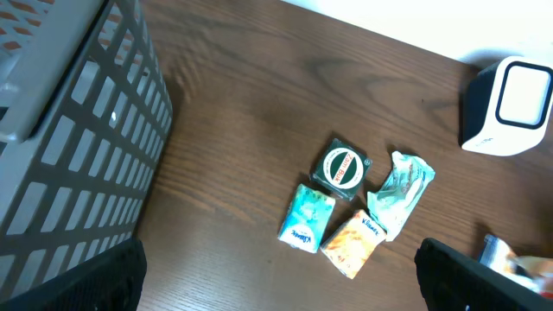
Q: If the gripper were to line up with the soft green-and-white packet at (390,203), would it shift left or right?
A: Right.
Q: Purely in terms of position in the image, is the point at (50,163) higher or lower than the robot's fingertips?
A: Higher.
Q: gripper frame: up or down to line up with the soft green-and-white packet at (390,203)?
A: Down.
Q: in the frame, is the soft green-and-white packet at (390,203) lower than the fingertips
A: No.
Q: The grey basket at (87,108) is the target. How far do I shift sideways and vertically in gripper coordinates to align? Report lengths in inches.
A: 4.4in left and 1.0in up.
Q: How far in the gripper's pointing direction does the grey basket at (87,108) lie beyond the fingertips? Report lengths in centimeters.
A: Around 8.7cm.
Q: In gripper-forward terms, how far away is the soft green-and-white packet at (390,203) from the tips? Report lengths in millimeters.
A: Around 228mm.
